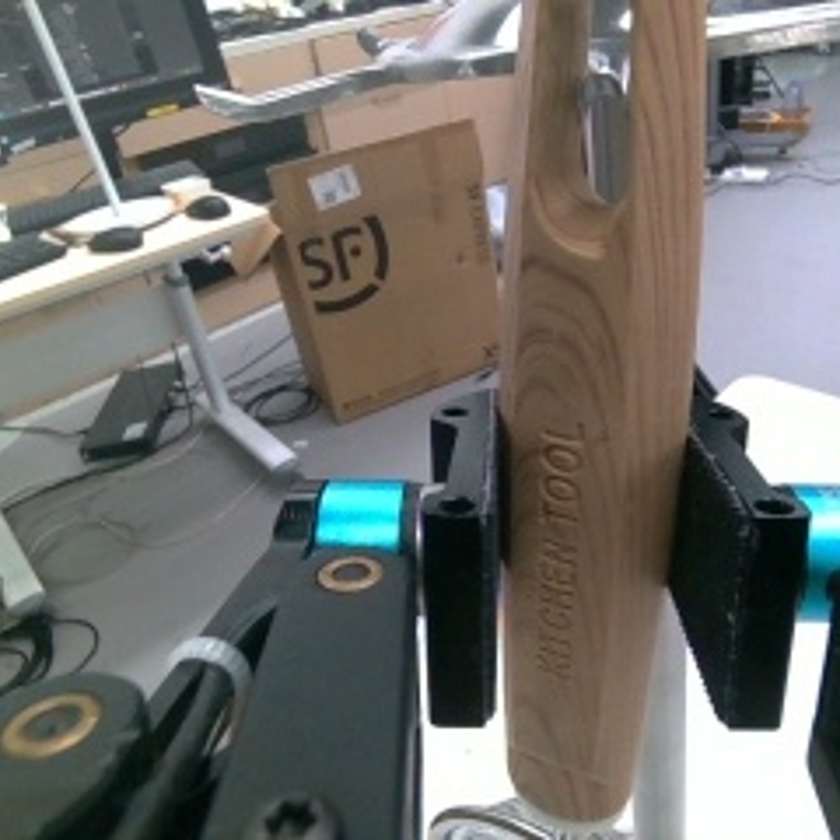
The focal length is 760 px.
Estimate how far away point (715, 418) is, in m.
0.103
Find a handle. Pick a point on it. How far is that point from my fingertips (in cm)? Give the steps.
Where the fingertips would meet: at (572, 470), depth: about 11.4 cm
Handle: at (603, 257), depth: about 8.4 cm
Ahead = object depth - fingertip depth = 8.4 - 11.4 = -3.0 cm
Right of the fingertips: about 0.1 cm
Down from the fingertips: about -2.5 cm
Total distance = sqrt(ahead^2 + right^2 + down^2) = sqrt((-3.0)^2 + 0.1^2 + (-2.5)^2) = 3.9 cm
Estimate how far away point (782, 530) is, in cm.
7.7
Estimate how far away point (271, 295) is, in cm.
267.9
